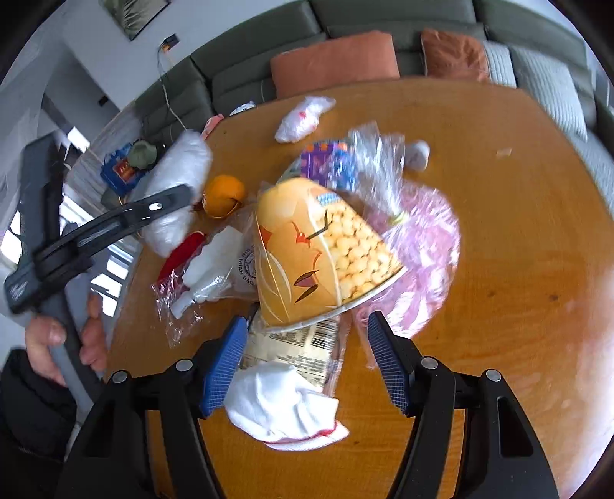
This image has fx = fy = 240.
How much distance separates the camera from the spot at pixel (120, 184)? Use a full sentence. As far as I can tell, the spot at pixel (120, 184) is 1.222 m from the camera.
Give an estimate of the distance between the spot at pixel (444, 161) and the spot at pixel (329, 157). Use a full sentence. A string stretched from the spot at pixel (444, 161) to the spot at pixel (329, 157) would measure 0.127 m.
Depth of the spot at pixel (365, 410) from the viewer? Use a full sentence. In this image, the depth of the spot at pixel (365, 410) is roughly 0.129 m.
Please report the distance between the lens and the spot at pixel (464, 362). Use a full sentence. In this image, the depth of the spot at pixel (464, 362) is roughly 0.120 m.
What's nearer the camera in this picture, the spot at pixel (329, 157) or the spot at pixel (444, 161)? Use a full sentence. Between the spot at pixel (444, 161) and the spot at pixel (329, 157), the nearer to the camera turns out to be the spot at pixel (329, 157).
